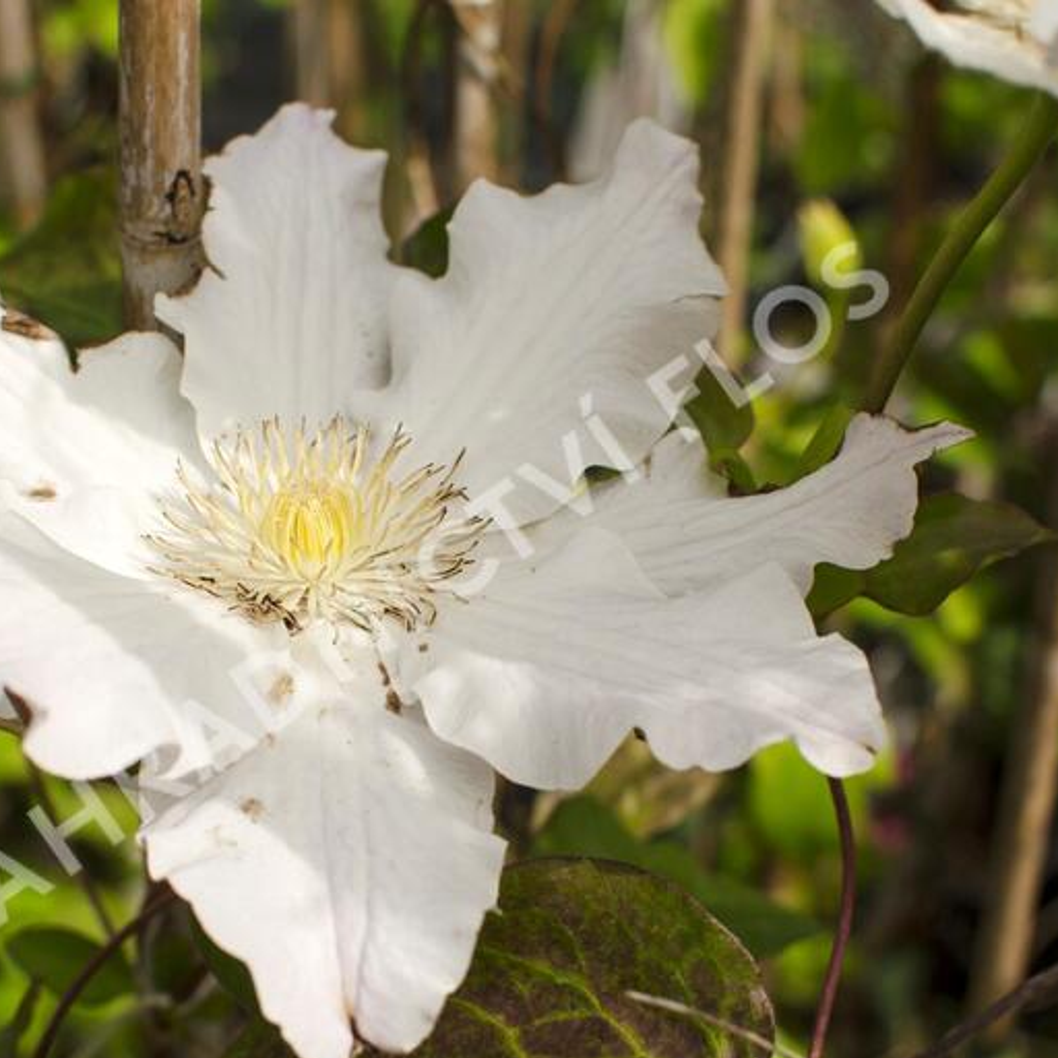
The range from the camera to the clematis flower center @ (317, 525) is 319 mm.
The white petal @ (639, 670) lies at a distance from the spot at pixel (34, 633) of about 62 mm.
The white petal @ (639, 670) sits 274 mm from the camera.
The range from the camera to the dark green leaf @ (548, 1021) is 278 mm.
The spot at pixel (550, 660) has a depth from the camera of 283 mm.
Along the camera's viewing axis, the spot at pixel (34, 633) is 266 mm out.
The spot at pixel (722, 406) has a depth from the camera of 306 mm.
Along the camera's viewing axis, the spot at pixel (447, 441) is 315 mm out.
